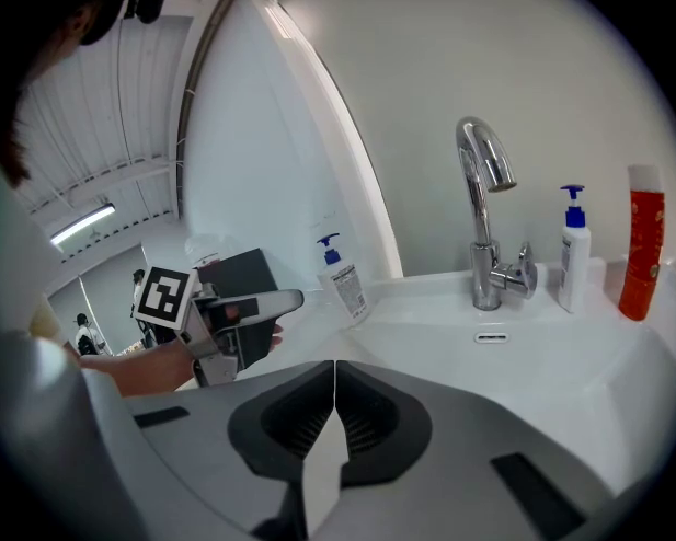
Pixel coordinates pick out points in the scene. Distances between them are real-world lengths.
The segment joining pixel 367,261 and pixel 327,331 has a length of 8.0 inches.
The distance between the lens and pixel 197,223 is 53.4 inches.
Pixel 422,340 is at a depth of 9.6 inches.
The vector from pixel 318,365 to pixel 422,340 has a length of 8.7 inches.
For pixel 307,262 versus pixel 327,331, closer to the camera is pixel 327,331.
